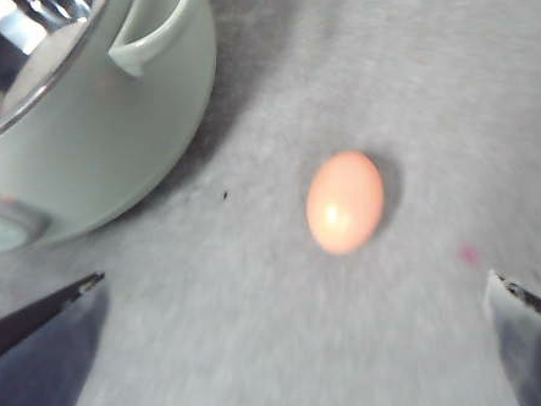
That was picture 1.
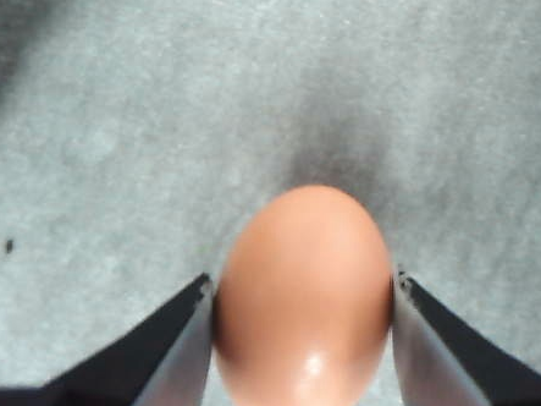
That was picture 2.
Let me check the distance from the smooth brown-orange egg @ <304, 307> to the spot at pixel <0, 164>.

Just about 10.8 cm.

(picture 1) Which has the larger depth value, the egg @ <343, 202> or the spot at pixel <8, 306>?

It would be the spot at pixel <8, 306>.

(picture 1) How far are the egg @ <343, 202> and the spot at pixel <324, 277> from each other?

Around 5.3 cm, point to point.

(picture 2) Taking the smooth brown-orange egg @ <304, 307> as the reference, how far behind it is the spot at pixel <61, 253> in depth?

Close to 5.3 cm.

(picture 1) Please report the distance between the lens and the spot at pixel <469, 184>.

Its depth is about 31.5 cm.

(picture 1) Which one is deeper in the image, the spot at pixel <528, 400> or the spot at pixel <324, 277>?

Probably the spot at pixel <324, 277>.

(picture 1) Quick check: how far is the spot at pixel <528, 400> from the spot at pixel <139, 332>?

Looks like 27.8 cm.

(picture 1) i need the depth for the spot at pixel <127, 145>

Roughly 31.2 cm.

